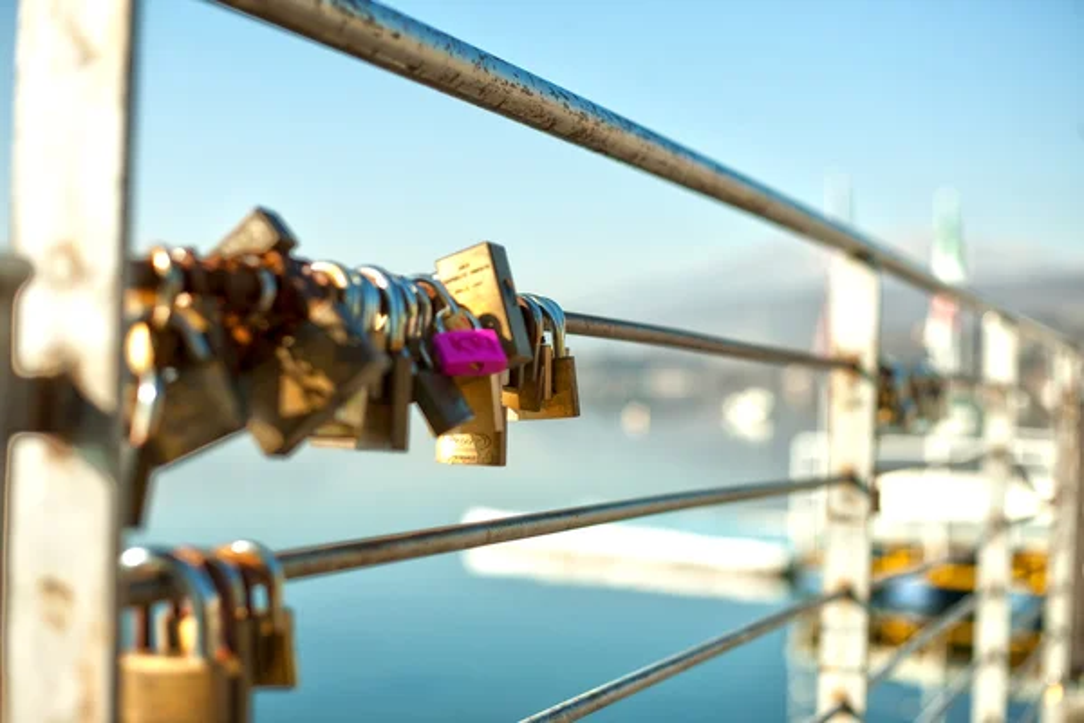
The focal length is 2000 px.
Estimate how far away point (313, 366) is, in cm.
92.2
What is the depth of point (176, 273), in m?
0.883
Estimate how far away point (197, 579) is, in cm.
86.5
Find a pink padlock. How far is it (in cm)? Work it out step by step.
Position in the image: (468, 349)
Opposite edges: (432, 338), (506, 364)
Apparent size = √((506 − 432)² + (364 − 338)²) = 78 px
Physical size ≈ 4.2 cm
Distance = focal length × physical size / apparent size = 2000 × 4.2 / 78 = 107.7 cm
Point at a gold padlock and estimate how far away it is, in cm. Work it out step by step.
Position in the image: (270, 617)
Opposite edges: (250, 541), (284, 687)
Apparent size = √((284 − 250)² + (687 − 541)²) = 150 px
Physical size ≈ 6.6 cm
Distance = focal length × physical size / apparent size = 2000 × 6.6 / 150 = 88.0 cm
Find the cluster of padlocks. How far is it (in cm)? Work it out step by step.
Position in the image: (331, 353)
Opposite edges: (125, 353), (573, 360)
Apparent size = √((573 − 125)² + (360 − 353)²) = 448 px
Physical size ≈ 20.9 cm
Distance = focal length × physical size / apparent size = 2000 × 20.9 / 448 = 93.3 cm
